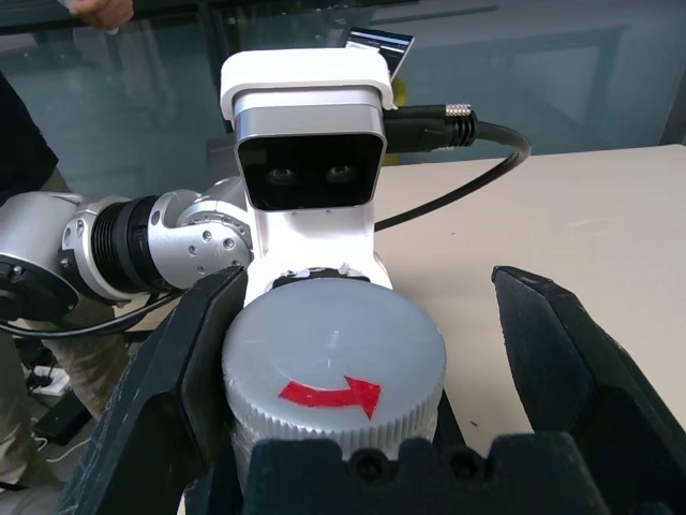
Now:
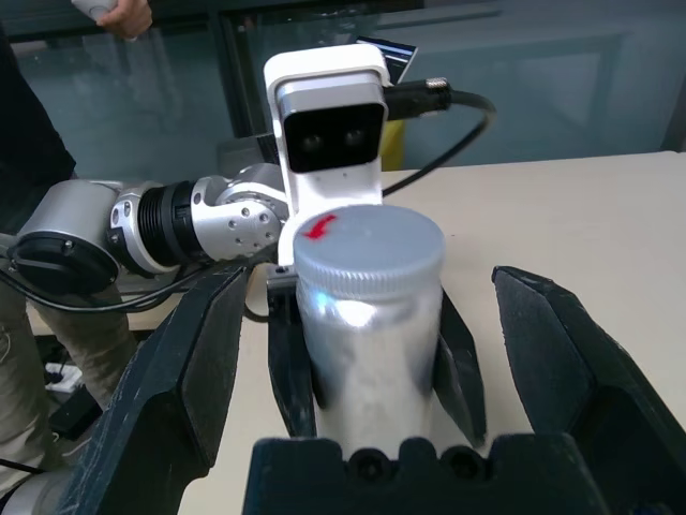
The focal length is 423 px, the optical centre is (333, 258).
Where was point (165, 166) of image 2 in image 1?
[155, 165]
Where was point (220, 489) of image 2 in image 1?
out of view
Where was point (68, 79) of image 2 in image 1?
[53, 75]
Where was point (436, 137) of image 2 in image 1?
hidden
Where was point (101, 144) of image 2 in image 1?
[89, 142]
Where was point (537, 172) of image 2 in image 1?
[537, 171]
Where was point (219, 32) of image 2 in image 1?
[208, 26]
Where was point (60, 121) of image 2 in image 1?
[46, 118]
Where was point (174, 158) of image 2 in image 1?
[164, 156]
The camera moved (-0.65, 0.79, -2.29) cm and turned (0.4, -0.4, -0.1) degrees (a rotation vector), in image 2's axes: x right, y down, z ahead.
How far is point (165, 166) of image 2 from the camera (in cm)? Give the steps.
In image 1: (155, 165)
Lens distortion: small
With the camera's turn undone = (155, 165) rotated by (-0.4, 0.4, 0.1) degrees = (159, 168)
Disparity in x = 159 − 165 = -6 px, too small to triangulate
Depth ≈ 115.2 cm
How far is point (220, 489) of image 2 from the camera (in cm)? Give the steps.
In image 1: out of view, so can't triangulate
Depth ≈ 26.7 cm
